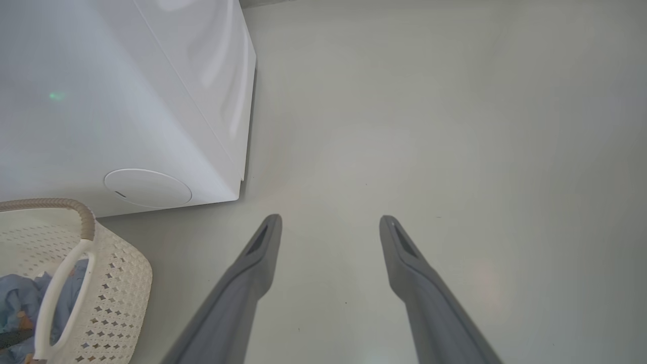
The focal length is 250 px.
Query: What's the depth to the spot at (146, 110) in centimetres? Tell me briefly.
Result: Seen from the camera, the spot at (146, 110) lies at a depth of 23.3 cm.
Query: What is the distance between the camera and the spot at (487, 43) in centimetres? Tell me briefly.
Result: In camera coordinates, the spot at (487, 43) has a depth of 56.9 cm.
Query: Report the depth value at the spot at (303, 212). Give it in centimetres. Tell me briefly.
Result: The z-distance from the camera to the spot at (303, 212) is 38.7 cm.
Query: Tell me if the spot at (366, 92) is nearer to the camera than 90 cm. Yes or no?
Result: yes
